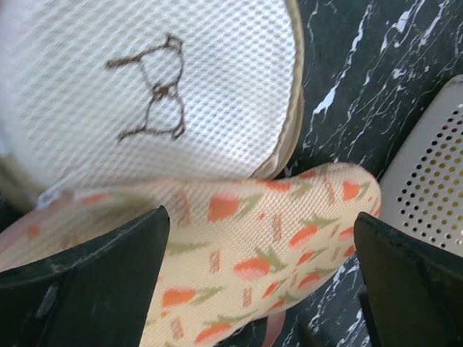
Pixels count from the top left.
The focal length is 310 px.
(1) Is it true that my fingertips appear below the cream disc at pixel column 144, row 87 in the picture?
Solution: yes
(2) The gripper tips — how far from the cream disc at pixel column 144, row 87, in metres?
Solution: approximately 0.084m
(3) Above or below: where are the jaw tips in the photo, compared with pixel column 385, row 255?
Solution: above
